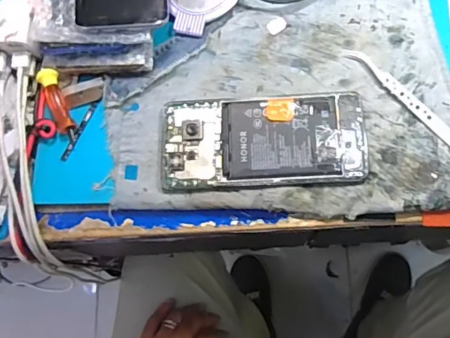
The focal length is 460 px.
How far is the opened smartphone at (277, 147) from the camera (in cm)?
37.1
